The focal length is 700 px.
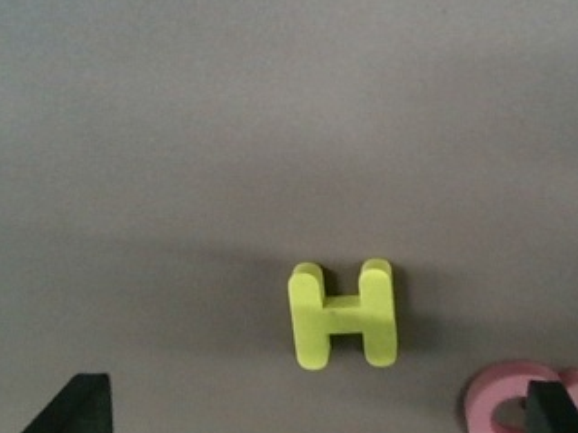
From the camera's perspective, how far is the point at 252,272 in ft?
0.698

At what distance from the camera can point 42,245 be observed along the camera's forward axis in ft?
0.717

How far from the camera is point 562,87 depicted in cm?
17.9

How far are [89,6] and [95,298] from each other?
8.7cm

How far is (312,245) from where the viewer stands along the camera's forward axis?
0.207 meters

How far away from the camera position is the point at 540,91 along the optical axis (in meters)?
0.181

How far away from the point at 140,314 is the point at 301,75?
0.090 meters

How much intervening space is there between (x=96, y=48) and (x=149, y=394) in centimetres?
10.9

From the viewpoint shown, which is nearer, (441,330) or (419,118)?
(419,118)

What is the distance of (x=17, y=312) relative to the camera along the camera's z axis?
22.9 cm

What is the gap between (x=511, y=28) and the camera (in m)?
0.176

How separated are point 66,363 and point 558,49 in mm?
176

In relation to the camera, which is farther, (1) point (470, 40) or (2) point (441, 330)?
(2) point (441, 330)

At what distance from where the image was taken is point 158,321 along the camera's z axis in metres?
0.223

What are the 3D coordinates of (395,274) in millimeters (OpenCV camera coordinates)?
(32, 17, 207)

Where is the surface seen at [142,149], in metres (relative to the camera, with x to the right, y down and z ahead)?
(-0.041, -0.019, 0.203)

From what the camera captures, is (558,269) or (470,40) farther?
(558,269)
